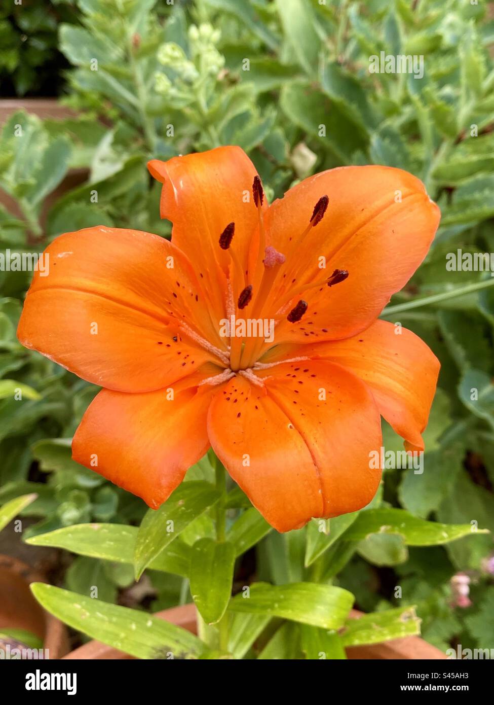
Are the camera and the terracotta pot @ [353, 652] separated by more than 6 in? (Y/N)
Y
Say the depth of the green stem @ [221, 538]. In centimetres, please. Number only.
29.6
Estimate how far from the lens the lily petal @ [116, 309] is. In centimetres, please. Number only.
25.0
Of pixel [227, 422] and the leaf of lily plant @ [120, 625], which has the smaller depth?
pixel [227, 422]
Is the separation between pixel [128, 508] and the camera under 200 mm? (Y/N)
N
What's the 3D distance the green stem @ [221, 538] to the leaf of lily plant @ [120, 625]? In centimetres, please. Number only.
5.7
